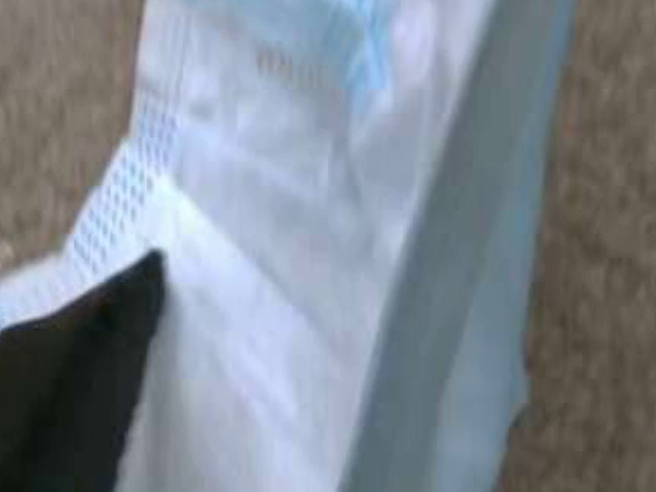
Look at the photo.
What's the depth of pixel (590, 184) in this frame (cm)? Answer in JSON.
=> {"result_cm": 14.1}
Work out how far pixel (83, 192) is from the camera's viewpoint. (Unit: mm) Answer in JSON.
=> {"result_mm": 134}
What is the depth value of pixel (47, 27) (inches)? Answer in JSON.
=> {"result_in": 5.4}
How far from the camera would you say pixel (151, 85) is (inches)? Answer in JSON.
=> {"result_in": 5.4}
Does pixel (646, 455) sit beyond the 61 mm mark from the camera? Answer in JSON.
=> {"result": true}
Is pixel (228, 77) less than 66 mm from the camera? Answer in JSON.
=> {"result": false}
